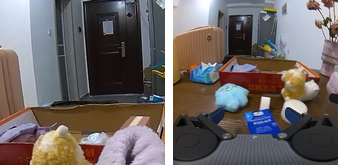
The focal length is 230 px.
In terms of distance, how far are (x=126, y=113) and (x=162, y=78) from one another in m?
2.561

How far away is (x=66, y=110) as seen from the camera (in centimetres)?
53.0

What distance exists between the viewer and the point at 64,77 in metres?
3.995

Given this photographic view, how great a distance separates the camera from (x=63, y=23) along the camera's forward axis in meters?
4.198

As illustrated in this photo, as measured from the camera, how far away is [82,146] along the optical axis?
0.277 meters

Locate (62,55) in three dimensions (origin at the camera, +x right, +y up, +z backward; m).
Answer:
(-0.352, 0.485, -3.988)

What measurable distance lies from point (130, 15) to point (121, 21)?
23.0cm

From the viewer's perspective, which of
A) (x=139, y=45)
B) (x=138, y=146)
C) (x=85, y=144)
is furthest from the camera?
(x=139, y=45)

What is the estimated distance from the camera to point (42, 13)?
10.491 feet

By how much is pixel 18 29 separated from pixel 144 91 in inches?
112.40

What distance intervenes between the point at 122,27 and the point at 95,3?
80.8 cm

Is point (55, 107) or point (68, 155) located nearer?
point (68, 155)

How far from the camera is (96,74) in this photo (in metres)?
5.033

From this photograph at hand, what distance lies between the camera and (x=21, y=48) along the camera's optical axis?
2922mm

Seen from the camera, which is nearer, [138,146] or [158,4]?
[138,146]

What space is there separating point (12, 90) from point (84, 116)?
250 millimetres

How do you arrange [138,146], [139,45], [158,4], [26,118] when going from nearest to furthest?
[138,146], [26,118], [158,4], [139,45]

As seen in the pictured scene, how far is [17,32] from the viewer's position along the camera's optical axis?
2.903m

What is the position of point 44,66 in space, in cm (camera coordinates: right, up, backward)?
(-54.0, 24.3, -320.9)

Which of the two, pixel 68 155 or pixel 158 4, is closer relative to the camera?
pixel 68 155

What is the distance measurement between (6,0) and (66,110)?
285.5 centimetres

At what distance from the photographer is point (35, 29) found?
2999mm

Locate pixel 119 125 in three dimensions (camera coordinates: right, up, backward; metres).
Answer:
(0.081, -0.094, -0.489)
